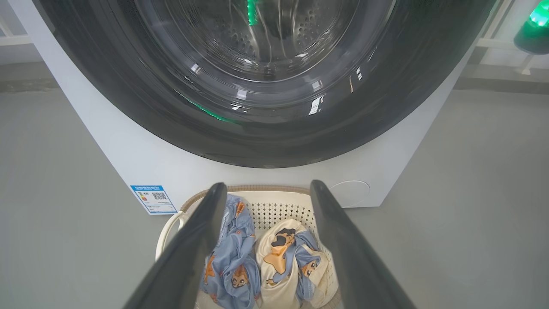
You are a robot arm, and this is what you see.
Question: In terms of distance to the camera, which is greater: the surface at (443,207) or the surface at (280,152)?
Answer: the surface at (443,207)

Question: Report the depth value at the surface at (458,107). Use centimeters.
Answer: 93.7 cm

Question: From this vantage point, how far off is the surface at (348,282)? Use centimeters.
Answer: 6.5 cm

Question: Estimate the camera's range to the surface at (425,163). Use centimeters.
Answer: 66.1 cm

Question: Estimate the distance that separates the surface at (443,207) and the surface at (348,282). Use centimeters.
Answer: 64.5 cm

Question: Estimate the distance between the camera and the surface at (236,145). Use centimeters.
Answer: 31.7 cm

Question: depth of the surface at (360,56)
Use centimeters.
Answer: 27.6 cm

